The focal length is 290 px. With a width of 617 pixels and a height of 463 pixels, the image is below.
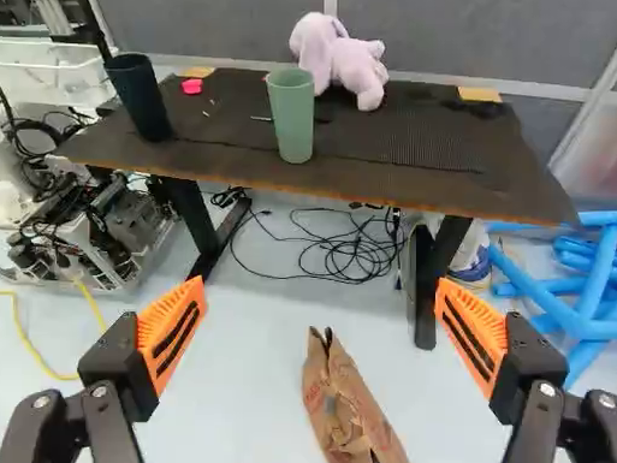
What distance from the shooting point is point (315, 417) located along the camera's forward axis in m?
0.801

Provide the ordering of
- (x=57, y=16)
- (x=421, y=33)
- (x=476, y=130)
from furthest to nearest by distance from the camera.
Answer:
(x=57, y=16) > (x=421, y=33) > (x=476, y=130)

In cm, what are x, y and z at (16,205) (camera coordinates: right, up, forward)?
(-84.6, 7.7, 85.3)

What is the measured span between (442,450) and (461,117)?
91.6 centimetres

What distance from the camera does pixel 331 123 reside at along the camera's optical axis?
73.2cm

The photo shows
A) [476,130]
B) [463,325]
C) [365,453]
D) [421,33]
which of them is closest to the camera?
[463,325]

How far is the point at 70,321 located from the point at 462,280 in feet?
4.889

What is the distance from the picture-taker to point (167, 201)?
130.4 centimetres

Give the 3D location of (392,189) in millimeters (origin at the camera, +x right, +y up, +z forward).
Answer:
(164, 82, 552)

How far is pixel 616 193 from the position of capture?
3.477 feet

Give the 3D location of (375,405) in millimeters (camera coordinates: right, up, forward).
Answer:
(194, -502, 826)

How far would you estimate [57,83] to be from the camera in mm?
864

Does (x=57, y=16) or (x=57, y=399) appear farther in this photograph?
(x=57, y=16)

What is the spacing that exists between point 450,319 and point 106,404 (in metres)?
0.161

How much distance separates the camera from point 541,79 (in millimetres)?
849

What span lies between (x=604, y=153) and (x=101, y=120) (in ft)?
5.313

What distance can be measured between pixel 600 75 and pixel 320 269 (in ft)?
3.703

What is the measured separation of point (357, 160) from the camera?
2.035ft

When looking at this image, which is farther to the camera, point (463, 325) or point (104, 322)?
point (104, 322)

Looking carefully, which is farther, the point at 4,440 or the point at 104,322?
the point at 104,322

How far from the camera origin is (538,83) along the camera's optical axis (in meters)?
0.858

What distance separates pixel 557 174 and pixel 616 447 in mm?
1329

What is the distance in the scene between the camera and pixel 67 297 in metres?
1.153
